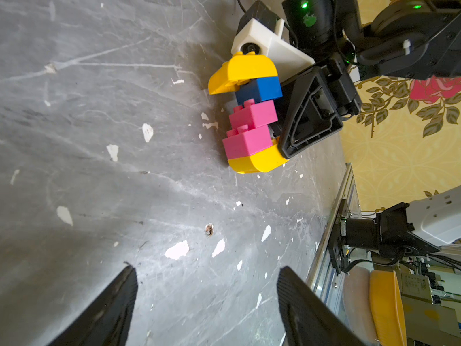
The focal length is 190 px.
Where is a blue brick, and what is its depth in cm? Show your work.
Position in the image: (260, 89)
Opposite edges: (235, 95), (280, 86)
Apparent size = sqrt((280 - 235)^2 + (95 - 86)^2) = 46 px
True size ≈ 4.4 cm
Distance from the camera = focal length * true size / apparent size = 190 * 4.4 / 46 = 18.2 cm
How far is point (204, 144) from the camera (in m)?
0.185
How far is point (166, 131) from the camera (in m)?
0.156
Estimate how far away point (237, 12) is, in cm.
25.8
